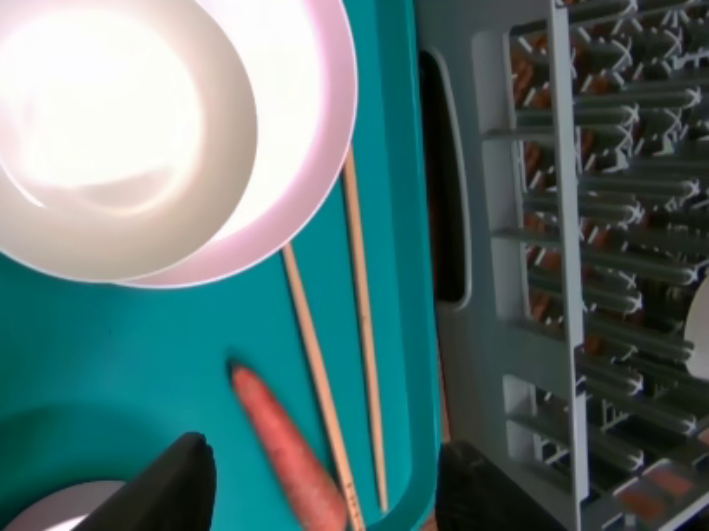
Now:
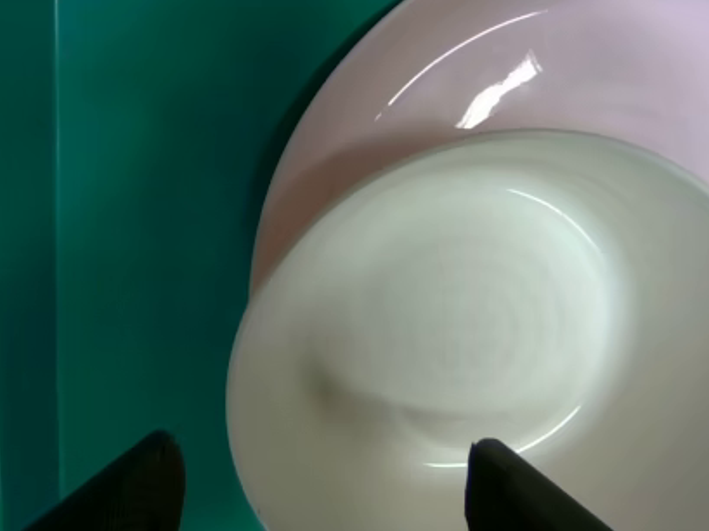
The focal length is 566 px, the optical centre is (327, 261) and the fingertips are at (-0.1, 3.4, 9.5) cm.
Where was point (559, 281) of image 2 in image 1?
[157, 70]
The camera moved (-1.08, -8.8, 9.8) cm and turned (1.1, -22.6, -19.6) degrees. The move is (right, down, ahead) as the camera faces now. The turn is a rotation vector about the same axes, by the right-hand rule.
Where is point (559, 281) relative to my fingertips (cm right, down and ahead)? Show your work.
Same point in image 1: (157, 70)
Lens distortion: small
Without the rotation = (157, 70) rotated by (-1.1, 22.6, 19.6) degrees = (451, 78)
Parallax in y = 78 - 281 = -203 px
Pixels from centre = 78 - 261 = -183 px
Depth = (focal length * move down - pixels from centre * move ahead) / parallax = (566 * (-8.8) - (-183) * 9.8) / (-203) = (-4980.8 - (-1793.4)) / (-203) = -3187.4 / (-203) = 15.7 cm
Right of the camera = (x - centre x) * depth / focal length = (559 - 327) * 15.7 / 566 = 6.4 cm
Down from the camera = (y - centre y) * depth / focal length = (281 - 261) * 15.7 / 566 = 0.6 cm
Offset = (right, down, depth) - fingertips = (6.4, 0.6, 15.7) - (-0.1, 3.4, 9.5) = (6.5, -2.8, 6.2) cm
Between the fingers? no
